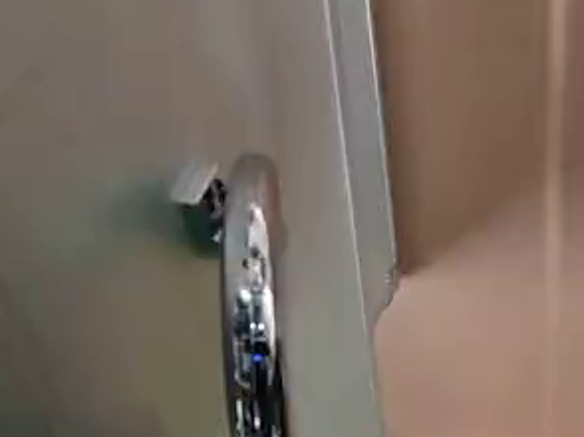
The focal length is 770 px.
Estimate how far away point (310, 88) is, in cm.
25.2
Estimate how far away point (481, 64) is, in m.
0.322
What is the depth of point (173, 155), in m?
0.175
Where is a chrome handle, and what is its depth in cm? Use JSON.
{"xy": [261, 426], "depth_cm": 13.2}
